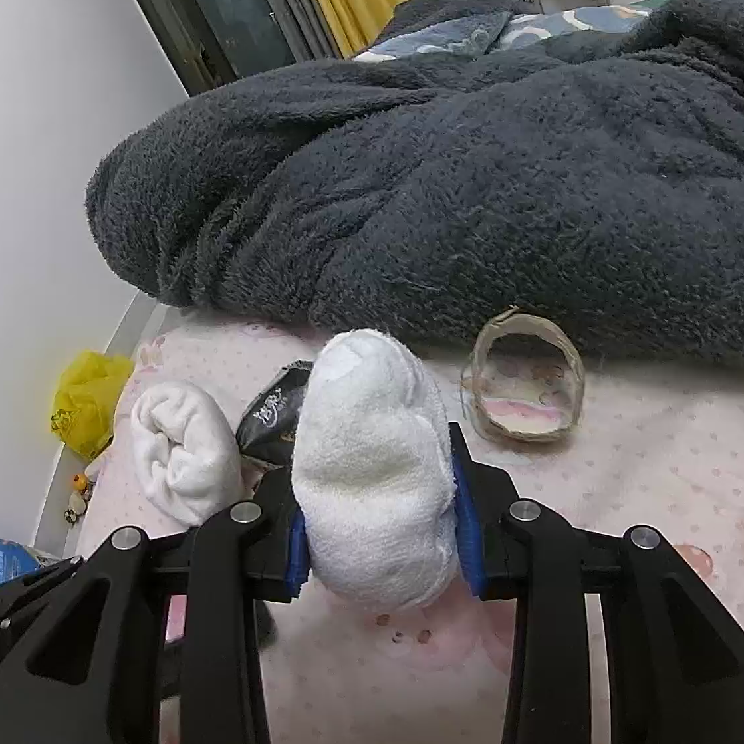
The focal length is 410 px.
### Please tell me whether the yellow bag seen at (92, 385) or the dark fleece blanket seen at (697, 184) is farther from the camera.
yellow bag

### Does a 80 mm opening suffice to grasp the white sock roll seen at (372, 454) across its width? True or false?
true

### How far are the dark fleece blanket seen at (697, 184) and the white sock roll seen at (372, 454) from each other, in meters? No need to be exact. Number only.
0.16

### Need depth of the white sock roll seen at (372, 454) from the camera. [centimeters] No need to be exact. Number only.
8

